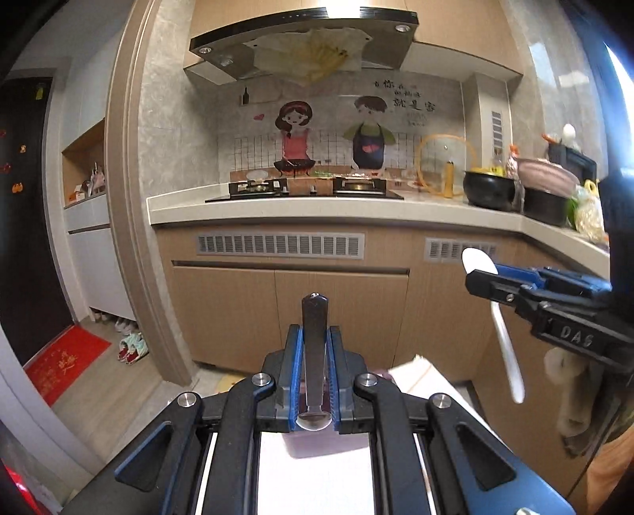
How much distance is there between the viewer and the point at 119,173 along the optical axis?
0.612 metres

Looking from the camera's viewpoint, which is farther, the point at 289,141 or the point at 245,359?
the point at 289,141

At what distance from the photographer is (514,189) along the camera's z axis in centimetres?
62.9

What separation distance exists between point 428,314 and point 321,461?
2.097 feet

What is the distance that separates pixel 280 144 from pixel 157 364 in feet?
4.279

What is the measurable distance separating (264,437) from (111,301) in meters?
1.666

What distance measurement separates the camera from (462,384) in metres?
0.953

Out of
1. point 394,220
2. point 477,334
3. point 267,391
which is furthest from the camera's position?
point 477,334

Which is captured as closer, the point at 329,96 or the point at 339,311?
the point at 339,311

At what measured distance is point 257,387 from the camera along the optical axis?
74mm

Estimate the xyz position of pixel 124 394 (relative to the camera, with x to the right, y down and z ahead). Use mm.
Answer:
(-1004, 656, 855)

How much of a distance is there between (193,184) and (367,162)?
0.891m

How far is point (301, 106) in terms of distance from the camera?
3.544 ft

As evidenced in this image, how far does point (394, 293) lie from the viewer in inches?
30.57

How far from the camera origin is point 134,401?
0.838 m

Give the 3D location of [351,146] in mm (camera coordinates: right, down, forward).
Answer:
(186, -634, 1132)

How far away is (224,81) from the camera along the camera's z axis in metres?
1.021

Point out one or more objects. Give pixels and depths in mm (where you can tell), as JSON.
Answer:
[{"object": "kitchen counter", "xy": [337, 208], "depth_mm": 677}, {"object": "white cloth", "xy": [317, 479], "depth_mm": 276}, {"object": "dark purple utensil holder", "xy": [326, 401]}, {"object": "metal spoon", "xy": [314, 337]}]
